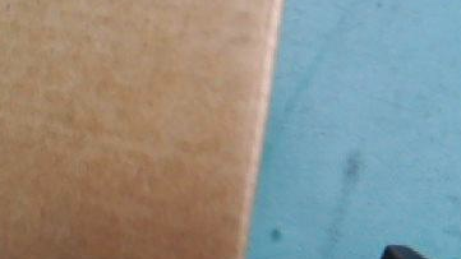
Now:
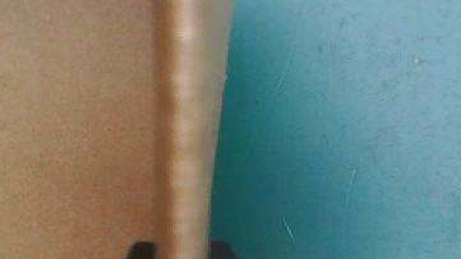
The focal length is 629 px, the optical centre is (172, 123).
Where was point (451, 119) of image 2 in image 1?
[288, 35]
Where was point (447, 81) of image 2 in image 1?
out of view
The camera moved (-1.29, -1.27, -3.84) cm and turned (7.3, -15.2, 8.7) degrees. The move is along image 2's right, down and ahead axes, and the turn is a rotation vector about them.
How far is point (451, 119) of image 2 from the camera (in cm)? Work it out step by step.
Match in image 1: (288, 35)
Lens distortion: small
Without the rotation = (288, 35) rotated by (-7.3, 15.2, -8.7) degrees = (461, 81)
Parallax in y = 81 − 119 = -38 px
Pixels from centre = 81 − 123 = -42 px
Depth = (focal length × move down − pixels from centre × move ahead) / parallax = (629 × (-1.27) − (-42) × (-3.84)) / (-38) = (-798.83 − 161.28) / (-38) = -960.11 / (-38) = 25.3 cm
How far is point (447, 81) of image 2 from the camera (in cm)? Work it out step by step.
Match in image 1: out of view, so can't triangulate
Depth by eye ≈ 25.1 cm
